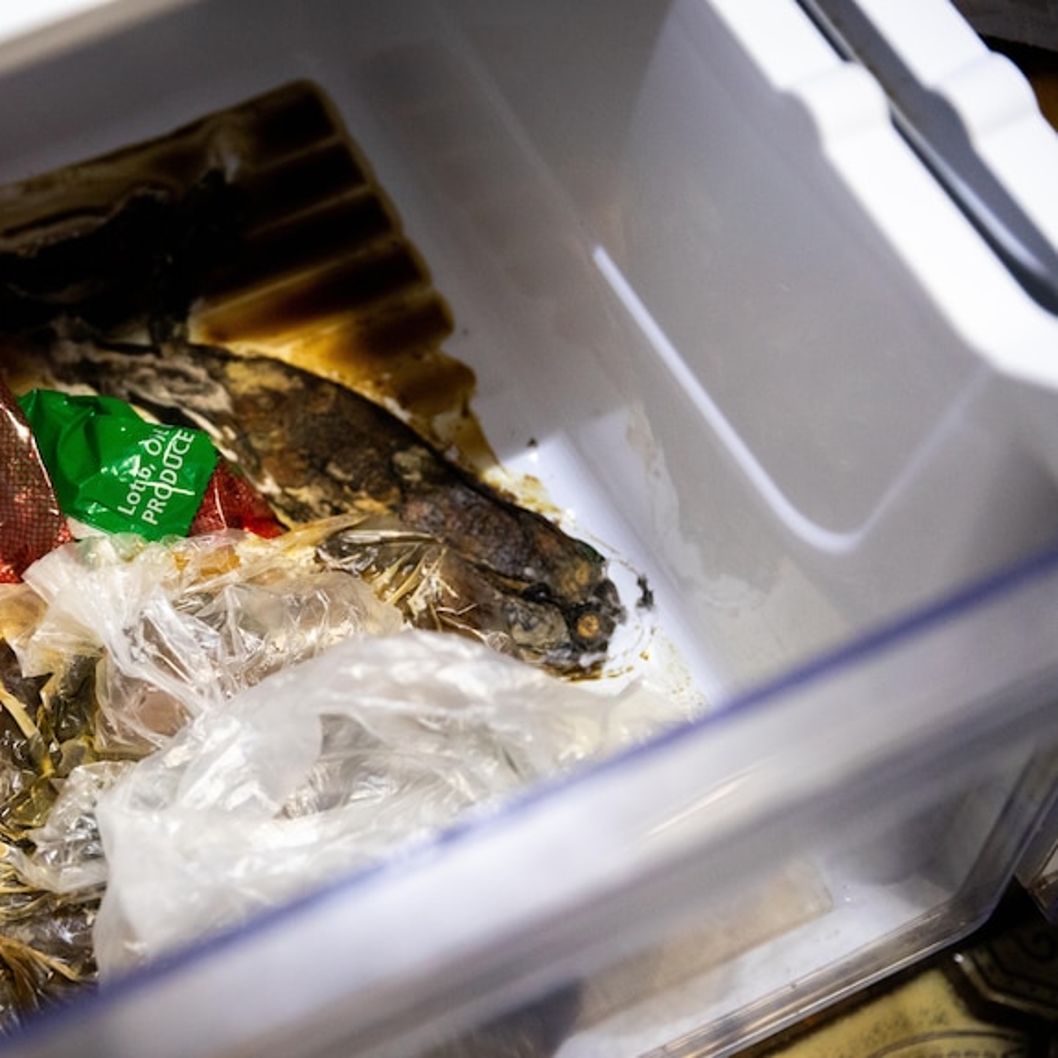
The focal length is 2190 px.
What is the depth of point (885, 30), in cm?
73.4
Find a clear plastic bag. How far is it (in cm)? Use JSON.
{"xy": [332, 775], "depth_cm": 77.9}
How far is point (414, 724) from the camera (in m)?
0.754
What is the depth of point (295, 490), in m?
0.941
